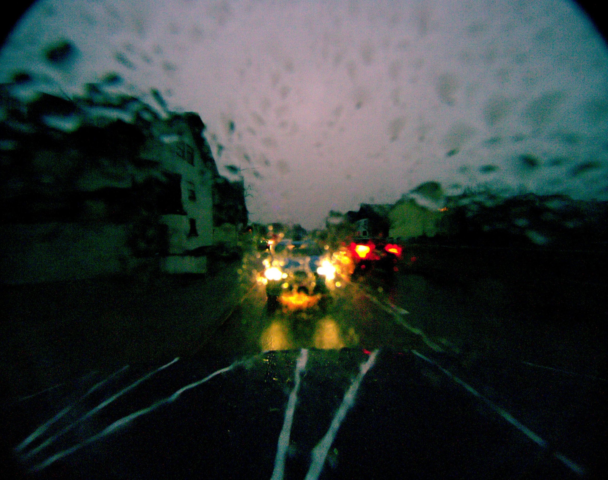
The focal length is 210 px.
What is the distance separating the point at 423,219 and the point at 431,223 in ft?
4.91

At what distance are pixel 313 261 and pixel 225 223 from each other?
2546cm

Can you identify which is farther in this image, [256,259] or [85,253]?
[256,259]

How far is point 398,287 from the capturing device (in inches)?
283

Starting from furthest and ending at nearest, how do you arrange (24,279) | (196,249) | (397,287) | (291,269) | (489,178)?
(489,178) > (196,249) > (24,279) > (397,287) > (291,269)

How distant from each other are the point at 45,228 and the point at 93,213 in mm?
1761

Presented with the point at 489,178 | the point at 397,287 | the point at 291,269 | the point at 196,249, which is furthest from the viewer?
the point at 489,178

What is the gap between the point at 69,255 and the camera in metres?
7.78

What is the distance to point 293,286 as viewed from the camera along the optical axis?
5.19 meters

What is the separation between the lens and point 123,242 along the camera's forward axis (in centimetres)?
795

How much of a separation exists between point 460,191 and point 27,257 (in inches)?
1733

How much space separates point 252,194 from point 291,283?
16726 millimetres

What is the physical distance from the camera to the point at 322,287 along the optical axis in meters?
5.31

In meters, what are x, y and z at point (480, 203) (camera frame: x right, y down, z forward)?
(23.44, -5.26, 28.61)

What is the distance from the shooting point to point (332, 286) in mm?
5507

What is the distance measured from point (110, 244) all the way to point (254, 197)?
13244 mm

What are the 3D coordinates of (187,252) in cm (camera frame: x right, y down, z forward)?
(-866, 73, 1572)

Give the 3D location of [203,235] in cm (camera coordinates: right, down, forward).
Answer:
(-886, -56, 1866)

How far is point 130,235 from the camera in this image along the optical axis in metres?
8.15

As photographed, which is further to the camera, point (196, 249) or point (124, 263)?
point (196, 249)

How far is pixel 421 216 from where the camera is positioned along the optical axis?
36933 mm

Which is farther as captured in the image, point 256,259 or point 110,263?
point 256,259

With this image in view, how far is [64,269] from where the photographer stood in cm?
777
